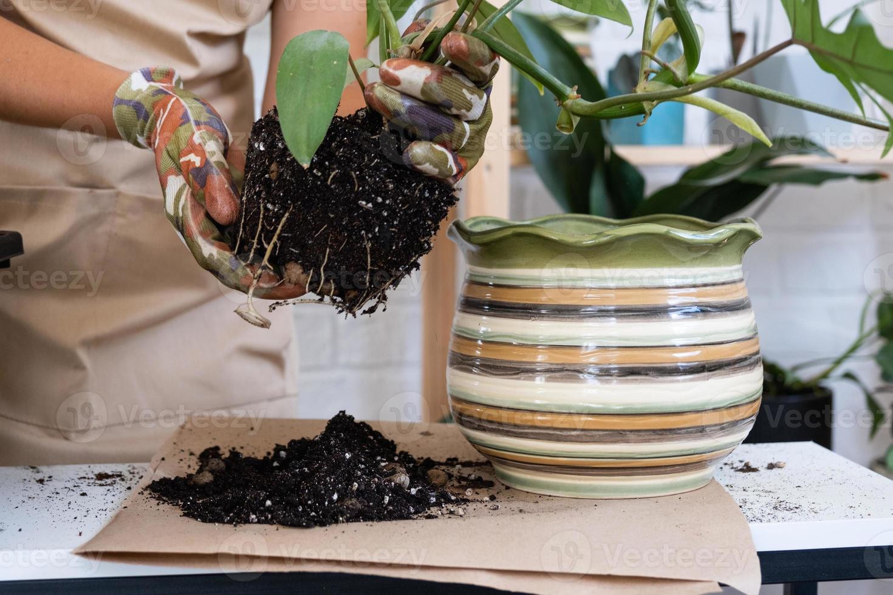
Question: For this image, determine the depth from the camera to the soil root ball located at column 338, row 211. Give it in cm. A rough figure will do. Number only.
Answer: 82

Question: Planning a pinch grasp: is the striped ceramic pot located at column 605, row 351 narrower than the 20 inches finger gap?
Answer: yes

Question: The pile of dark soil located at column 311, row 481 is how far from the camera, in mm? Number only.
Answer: 840

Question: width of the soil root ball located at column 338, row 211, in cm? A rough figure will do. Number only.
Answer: 14

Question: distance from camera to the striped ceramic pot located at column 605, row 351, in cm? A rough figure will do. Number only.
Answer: 83

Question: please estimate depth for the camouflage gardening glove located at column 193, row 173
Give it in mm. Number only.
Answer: 904

